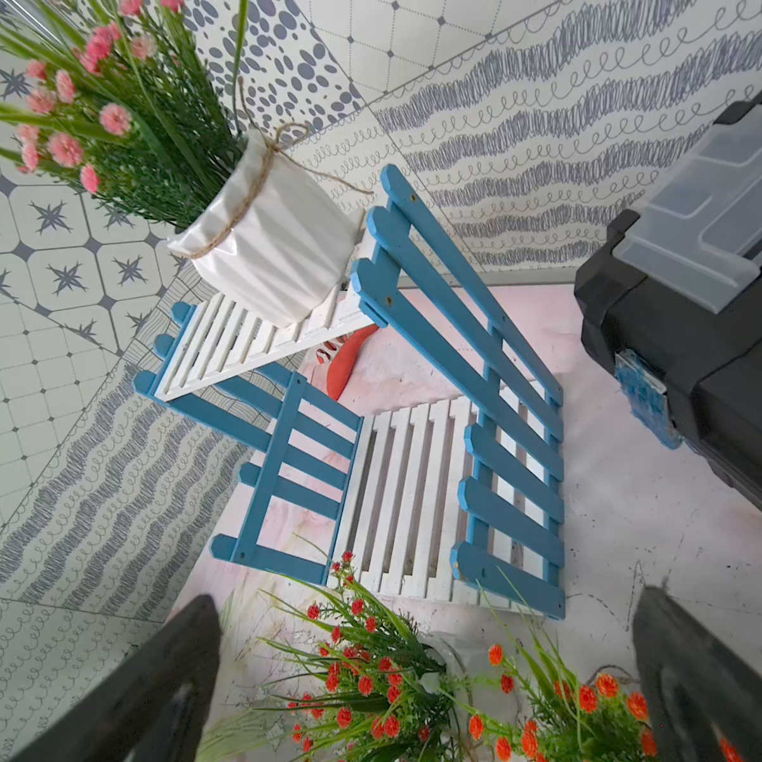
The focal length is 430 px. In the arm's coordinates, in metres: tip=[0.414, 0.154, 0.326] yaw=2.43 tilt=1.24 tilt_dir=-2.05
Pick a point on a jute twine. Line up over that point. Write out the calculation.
Jute twine: pixel (275, 147)
Spot straight below the gripper: (612, 690)
Offset right in the image ≈ -0.074 m
Offset up in the image ≈ 0.232 m
Image right, in the arm's axes = (cos(yaw), sin(yaw)) = (cos(2.43), sin(2.43)) = (-0.757, 0.653)
Image up, in the arm's axes = (-sin(yaw), cos(yaw)) = (-0.653, -0.757)
Move = offset right * image right + offset up * image up = -0.074 * (-0.757, 0.653) + 0.232 * (-0.653, -0.757) = (-0.095, -0.224) m
Goal = tip + move = (0.414, 0.154) + (-0.095, -0.224) = (0.319, -0.070) m
Distance to move = sqrt((-0.095)^2 + (-0.224)^2) = 0.243 m
Already lined up (within 0.02 m)? 0.243 >= 0.02, so no
